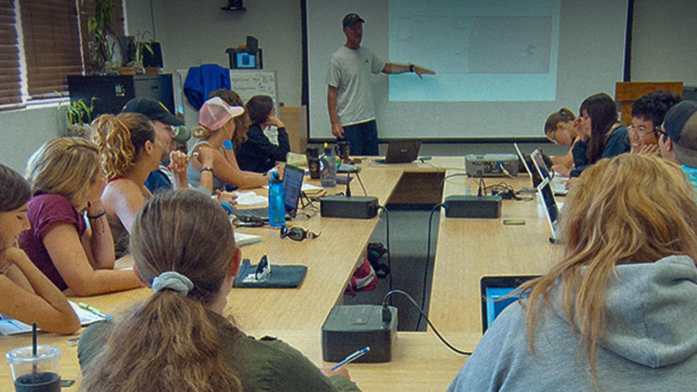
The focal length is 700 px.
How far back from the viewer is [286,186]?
11.0ft

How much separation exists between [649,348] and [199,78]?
5566 mm

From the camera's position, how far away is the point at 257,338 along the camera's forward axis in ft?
6.08

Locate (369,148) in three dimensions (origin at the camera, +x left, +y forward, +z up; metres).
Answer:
(-0.19, 6.55, 0.44)

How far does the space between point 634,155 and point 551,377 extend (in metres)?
0.43

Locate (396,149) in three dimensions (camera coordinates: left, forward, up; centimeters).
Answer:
(-35, 509, 34)

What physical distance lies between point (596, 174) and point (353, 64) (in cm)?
522

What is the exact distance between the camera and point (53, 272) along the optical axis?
2.32m

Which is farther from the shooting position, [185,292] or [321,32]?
[321,32]

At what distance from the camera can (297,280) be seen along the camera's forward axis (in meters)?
2.36

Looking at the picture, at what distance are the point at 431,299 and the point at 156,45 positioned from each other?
463 cm

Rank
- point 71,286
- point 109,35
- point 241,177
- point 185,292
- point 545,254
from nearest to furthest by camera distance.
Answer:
point 185,292 → point 71,286 → point 545,254 → point 241,177 → point 109,35

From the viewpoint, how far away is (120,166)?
2756 mm

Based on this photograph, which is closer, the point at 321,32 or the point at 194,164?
the point at 194,164

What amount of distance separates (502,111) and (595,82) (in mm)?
896

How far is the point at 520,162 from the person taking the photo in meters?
4.62

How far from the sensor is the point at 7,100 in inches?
193

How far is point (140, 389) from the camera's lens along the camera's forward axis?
40.1 inches

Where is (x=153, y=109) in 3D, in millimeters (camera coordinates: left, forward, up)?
(952, 3441, 421)

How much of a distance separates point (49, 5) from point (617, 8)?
4.93 metres

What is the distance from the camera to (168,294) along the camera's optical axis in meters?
1.11

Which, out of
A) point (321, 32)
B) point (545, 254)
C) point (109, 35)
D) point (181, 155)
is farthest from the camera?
point (321, 32)
